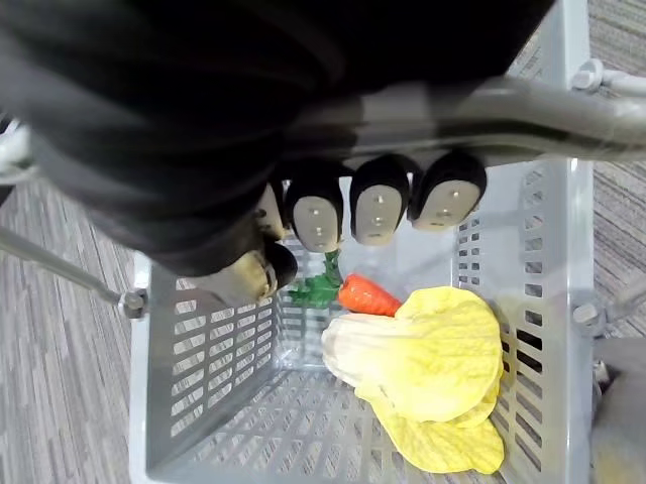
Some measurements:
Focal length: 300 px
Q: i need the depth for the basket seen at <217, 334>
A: 28.0 cm.
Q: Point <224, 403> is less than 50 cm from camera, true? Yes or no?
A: Yes.
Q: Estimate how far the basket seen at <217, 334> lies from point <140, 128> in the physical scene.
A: 25.6 cm.
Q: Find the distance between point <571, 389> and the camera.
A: 14.3 cm.
